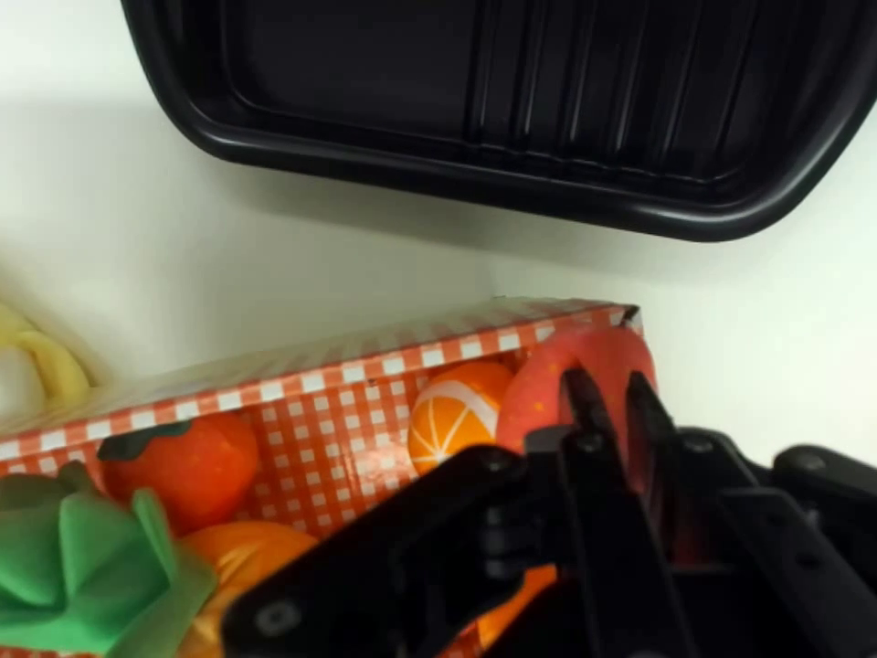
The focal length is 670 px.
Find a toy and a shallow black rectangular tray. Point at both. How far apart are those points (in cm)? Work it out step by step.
Toy: at (193, 458), depth ≈ 24.6 cm
Shallow black rectangular tray: at (655, 117), depth ≈ 24.1 cm
Difference across the image ≈ 20.8 cm
Depth difference = 24.6 - 24.1 = 0.5 cm
Straight-line distance = sqrt(difference across the image^2 + depth difference^2) = sqrt(20.8^2 + 0.5^2) = 20.8 cm
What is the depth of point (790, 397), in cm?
26.8
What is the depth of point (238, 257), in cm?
29.7
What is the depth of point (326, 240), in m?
0.29
